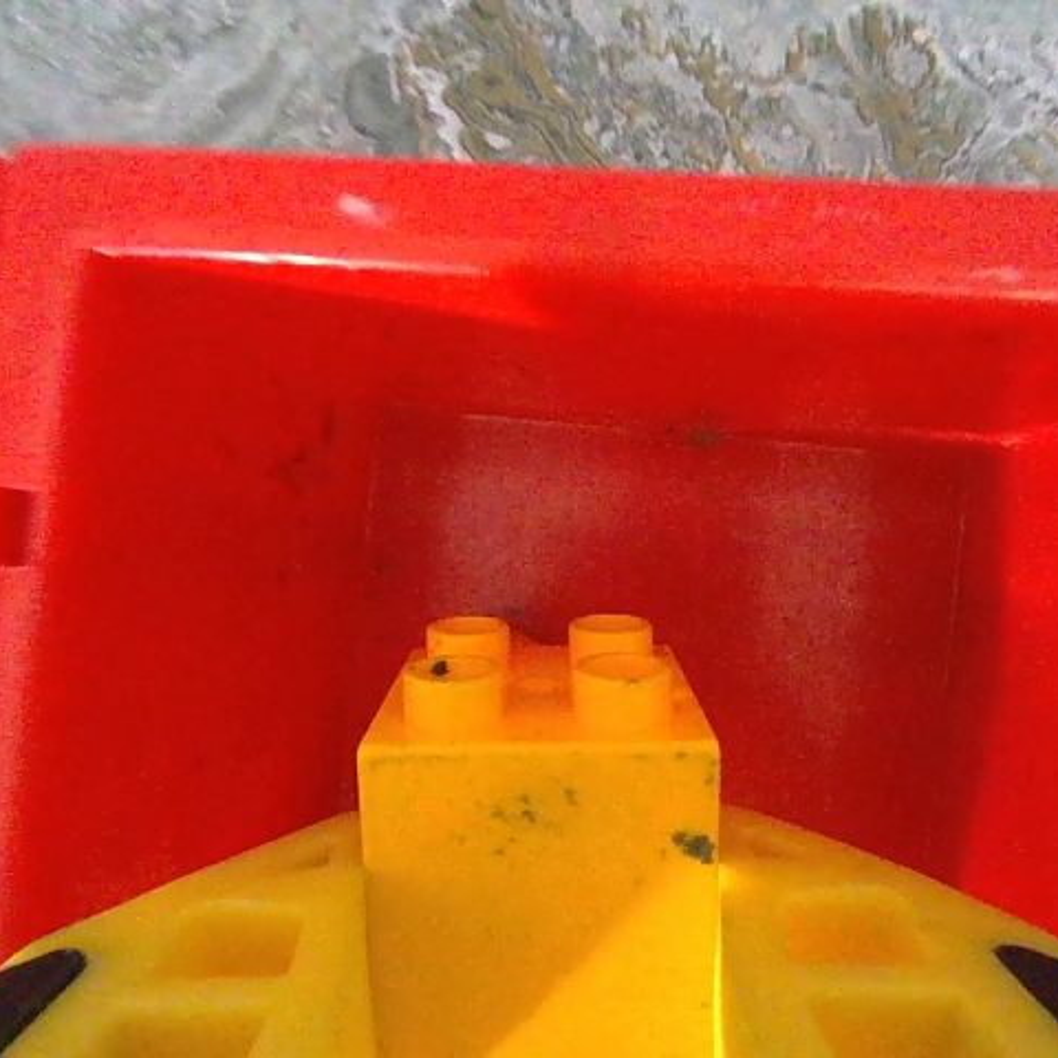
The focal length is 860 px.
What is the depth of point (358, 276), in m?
0.079
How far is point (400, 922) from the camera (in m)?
0.069
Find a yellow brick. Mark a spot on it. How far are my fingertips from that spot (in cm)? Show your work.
Where the fingertips would meet: pixel (537, 855), depth: about 9.3 cm
Yellow brick: pixel (541, 783), depth: about 7.1 cm
Ahead = object depth - fingertip depth = 7.1 - 9.3 = -2.2 cm
Right of the fingertips: about 0.0 cm
Down from the fingertips: about -1.4 cm
Straight-line distance = sqrt(ahead^2 + right^2 + down^2) = sqrt((-2.2)^2 + 0.0^2 + (-1.4)^2) = 2.6 cm
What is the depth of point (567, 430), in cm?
14.2
